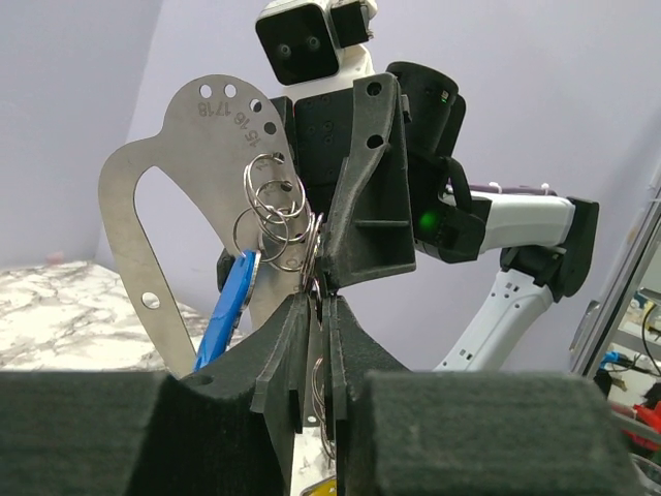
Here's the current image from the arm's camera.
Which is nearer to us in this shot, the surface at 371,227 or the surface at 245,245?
The surface at 245,245
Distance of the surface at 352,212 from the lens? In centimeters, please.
About 16.5cm
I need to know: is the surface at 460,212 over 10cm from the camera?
Yes
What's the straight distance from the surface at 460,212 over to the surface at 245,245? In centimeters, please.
About 21.9cm
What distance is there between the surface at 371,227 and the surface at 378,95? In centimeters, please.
About 6.9cm
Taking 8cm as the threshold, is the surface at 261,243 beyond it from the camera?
Yes
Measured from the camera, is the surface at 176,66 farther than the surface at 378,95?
Yes
